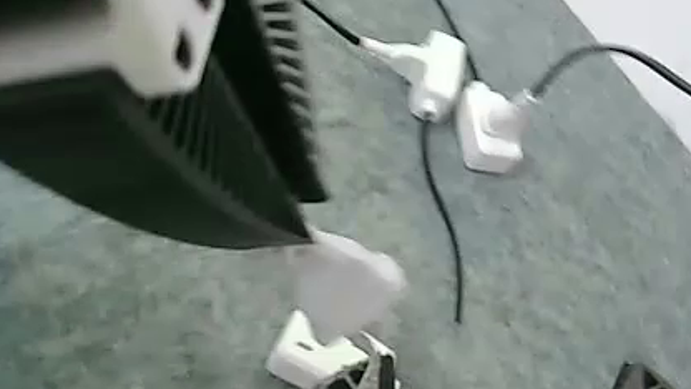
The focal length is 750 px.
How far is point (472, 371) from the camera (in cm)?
36.6
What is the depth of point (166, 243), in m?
0.33
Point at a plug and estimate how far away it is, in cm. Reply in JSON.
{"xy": [490, 120], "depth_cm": 42.6}
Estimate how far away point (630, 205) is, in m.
0.48
